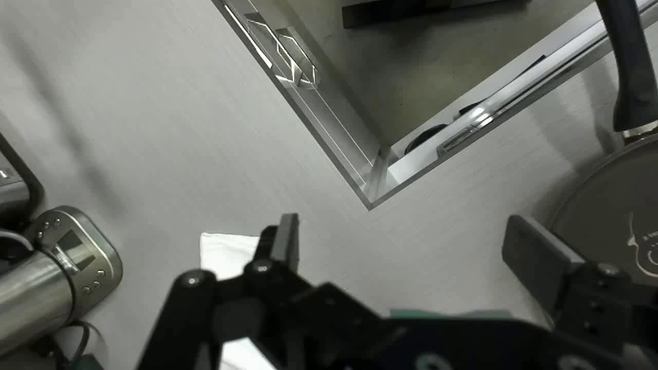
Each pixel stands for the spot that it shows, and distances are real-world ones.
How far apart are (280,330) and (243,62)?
480 millimetres

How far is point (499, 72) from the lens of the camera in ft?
3.79

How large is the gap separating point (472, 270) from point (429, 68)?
0.99 meters

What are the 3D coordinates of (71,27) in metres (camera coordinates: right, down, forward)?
(-0.393, -0.242, 0.575)

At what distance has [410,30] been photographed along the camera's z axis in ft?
4.33

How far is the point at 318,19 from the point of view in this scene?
1373mm

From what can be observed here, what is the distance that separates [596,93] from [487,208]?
0.18 metres

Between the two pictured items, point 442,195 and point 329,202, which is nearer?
point 442,195

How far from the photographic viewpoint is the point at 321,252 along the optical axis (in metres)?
0.56

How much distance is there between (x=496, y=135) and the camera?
470 millimetres

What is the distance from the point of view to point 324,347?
0.278 ft

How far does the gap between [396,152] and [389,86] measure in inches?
9.86

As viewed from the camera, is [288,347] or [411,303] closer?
[288,347]

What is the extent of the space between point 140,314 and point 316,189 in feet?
1.40

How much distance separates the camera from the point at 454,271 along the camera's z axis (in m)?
0.52

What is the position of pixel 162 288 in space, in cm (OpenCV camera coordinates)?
(-29.3, 18.0, 66.3)

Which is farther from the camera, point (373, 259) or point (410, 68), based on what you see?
point (410, 68)

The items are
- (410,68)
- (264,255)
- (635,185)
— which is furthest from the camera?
(410,68)

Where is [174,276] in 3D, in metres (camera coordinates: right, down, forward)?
(-0.268, 0.157, 0.650)

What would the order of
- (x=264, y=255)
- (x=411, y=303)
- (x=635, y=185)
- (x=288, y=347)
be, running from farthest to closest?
(x=411, y=303) > (x=635, y=185) > (x=264, y=255) > (x=288, y=347)

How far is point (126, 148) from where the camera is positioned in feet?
1.99

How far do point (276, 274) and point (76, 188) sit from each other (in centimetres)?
68.5

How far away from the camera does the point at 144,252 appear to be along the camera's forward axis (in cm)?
65.2
